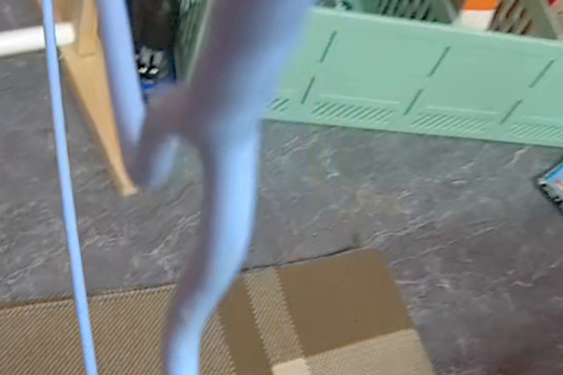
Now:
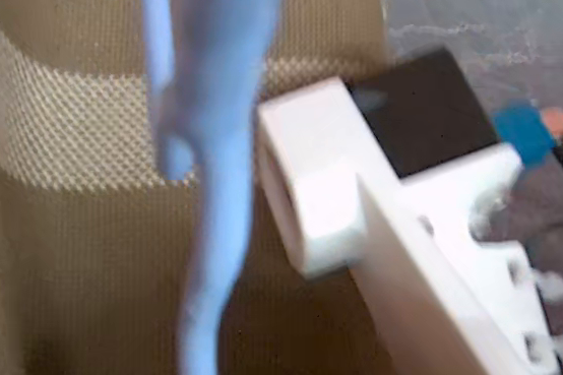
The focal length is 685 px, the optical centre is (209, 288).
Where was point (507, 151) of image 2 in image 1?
moved
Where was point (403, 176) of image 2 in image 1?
moved
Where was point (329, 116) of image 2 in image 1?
moved
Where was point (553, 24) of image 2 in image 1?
[291, 262]
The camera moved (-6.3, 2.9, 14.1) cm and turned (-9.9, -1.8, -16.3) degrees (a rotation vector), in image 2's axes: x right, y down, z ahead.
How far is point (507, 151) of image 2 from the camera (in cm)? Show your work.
In image 1: it moved, so can't triangulate
Estimated depth ≈ 13.8 cm
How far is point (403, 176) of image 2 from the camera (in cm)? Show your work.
In image 1: it moved, so can't triangulate
Estimated depth ≈ 13.9 cm
